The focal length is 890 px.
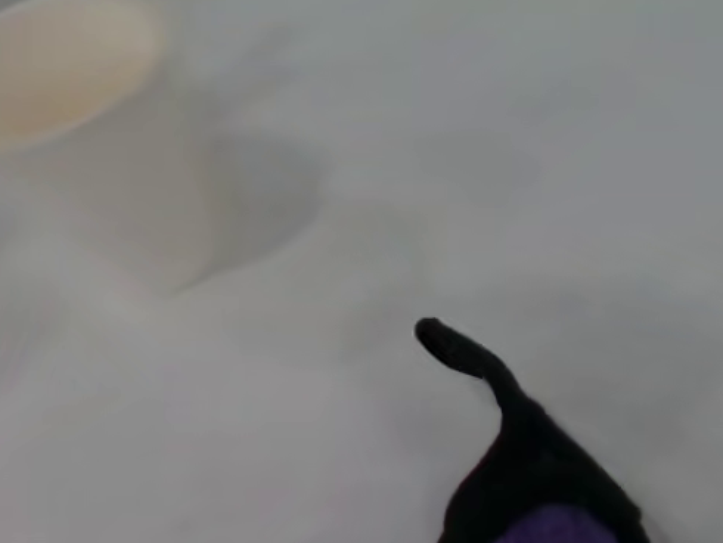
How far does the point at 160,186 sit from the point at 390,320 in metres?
0.08

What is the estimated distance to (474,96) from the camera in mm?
326

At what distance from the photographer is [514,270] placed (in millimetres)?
276

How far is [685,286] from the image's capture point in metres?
0.26

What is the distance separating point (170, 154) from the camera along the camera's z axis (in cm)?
25.4

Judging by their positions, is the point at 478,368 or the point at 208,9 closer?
the point at 478,368

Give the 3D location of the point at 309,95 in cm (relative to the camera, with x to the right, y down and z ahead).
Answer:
(-2.0, -6.7, 34.0)

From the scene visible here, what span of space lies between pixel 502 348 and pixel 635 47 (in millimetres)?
136

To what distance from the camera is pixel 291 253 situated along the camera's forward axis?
0.963 feet

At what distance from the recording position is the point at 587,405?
9.64 inches

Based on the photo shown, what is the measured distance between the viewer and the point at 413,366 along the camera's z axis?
26.0 centimetres

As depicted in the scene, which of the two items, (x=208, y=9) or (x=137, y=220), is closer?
(x=137, y=220)

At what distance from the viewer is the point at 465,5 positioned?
1.179 feet

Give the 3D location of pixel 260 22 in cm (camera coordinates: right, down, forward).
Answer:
(-4.2, -10.3, 37.3)

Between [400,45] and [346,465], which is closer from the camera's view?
[346,465]

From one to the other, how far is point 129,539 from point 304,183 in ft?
0.44

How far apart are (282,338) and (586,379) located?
9.0cm

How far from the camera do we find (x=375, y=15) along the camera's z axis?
0.36 metres

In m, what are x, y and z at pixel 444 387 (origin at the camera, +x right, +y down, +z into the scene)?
(0.024, 0.033, 0.254)

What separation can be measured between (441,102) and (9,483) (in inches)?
7.60

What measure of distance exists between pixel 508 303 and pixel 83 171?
127mm
